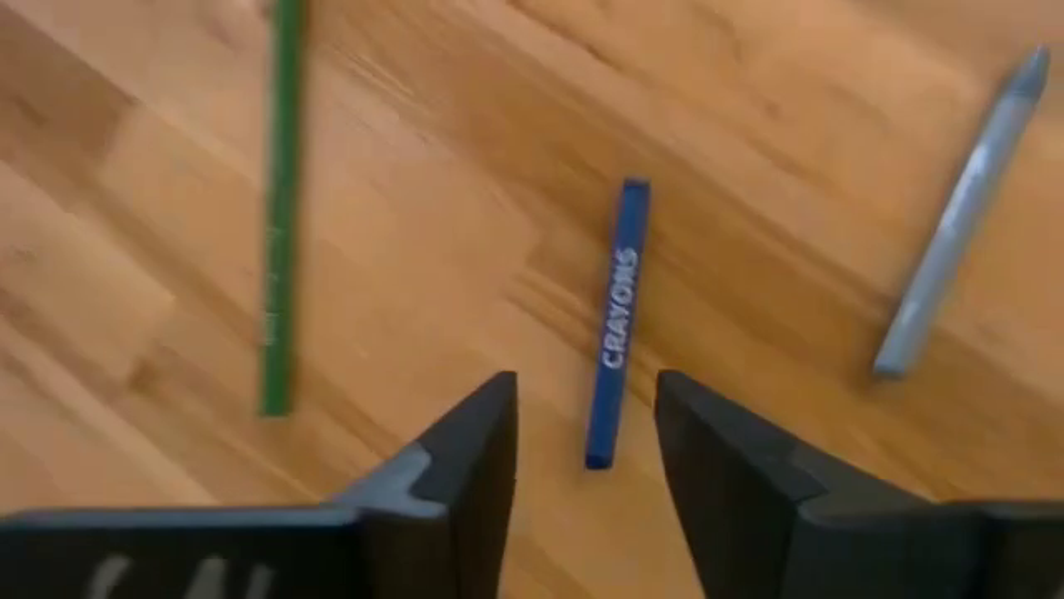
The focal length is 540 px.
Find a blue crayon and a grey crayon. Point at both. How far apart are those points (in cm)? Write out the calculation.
Blue crayon: at (614, 325), depth ≈ 14.8 cm
Grey crayon: at (965, 218), depth ≈ 13.7 cm
Gap across the image ≈ 9.4 cm
Depth gap = 14.8 − 13.7 = 1.1 cm
Total distance = √(gap across the image² + depth gap²) = √(9.4² + 1.1²) = 9.5 cm
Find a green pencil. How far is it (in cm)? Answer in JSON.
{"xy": [280, 200], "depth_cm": 16.6}
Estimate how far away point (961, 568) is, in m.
0.038
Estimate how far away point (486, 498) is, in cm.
7.3
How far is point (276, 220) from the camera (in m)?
0.166
